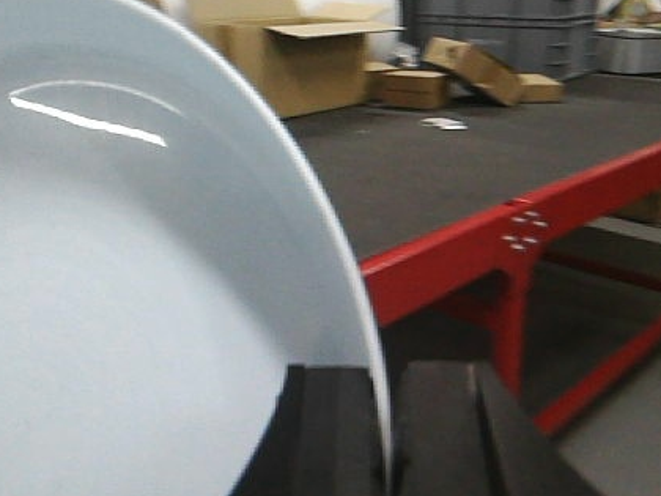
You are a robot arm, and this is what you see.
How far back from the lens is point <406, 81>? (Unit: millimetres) Roughly 2123mm from the viewpoint.
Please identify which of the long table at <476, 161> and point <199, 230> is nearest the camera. Point <199, 230> is closer to the camera.
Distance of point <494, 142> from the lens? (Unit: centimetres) Roughly 174.1cm.
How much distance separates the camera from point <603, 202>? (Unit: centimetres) Around 148.3cm.
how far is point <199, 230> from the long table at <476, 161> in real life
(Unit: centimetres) My estimate is 146.0cm.
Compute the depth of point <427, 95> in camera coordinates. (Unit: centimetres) Approximately 212.2cm.
